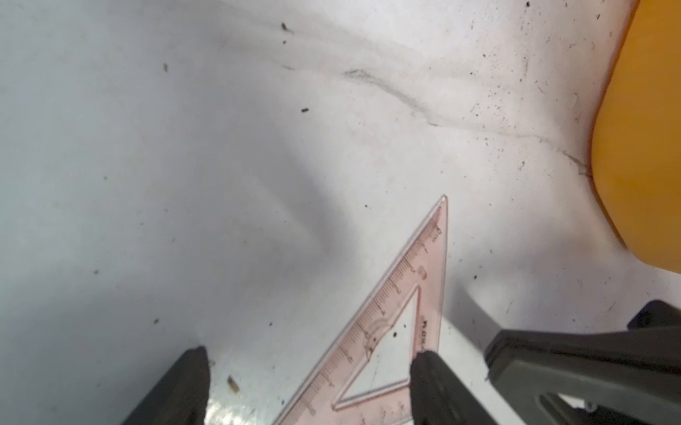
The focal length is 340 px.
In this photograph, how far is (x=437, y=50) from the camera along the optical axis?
13.5cm

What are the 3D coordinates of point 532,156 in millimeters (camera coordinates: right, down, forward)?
(98, -28, 182)

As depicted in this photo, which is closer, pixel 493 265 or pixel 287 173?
pixel 287 173

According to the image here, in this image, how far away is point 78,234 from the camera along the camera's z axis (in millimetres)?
78

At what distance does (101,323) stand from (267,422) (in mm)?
61

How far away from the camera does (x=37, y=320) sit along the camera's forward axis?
3.01 inches

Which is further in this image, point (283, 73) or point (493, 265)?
point (493, 265)

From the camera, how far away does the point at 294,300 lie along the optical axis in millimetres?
115

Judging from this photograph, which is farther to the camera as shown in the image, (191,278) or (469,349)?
(469,349)

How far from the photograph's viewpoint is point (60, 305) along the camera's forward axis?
0.258 feet

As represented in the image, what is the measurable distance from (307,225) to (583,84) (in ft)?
0.623

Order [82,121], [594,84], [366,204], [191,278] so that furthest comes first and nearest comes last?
[594,84] > [366,204] > [191,278] > [82,121]

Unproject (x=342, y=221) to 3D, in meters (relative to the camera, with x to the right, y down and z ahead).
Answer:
(0.000, 0.002, 0.121)

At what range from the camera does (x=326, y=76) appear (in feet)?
0.356

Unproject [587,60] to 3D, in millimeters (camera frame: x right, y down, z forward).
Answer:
(142, -84, 202)

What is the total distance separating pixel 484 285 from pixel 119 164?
158 millimetres

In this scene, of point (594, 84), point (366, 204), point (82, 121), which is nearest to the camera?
point (82, 121)

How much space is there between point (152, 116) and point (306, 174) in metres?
0.047

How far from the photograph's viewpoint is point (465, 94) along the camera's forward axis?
147mm

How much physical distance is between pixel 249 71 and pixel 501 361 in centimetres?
13.2

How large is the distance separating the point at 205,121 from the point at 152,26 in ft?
0.083

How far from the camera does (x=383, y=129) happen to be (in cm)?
12.5

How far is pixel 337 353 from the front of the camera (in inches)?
5.05
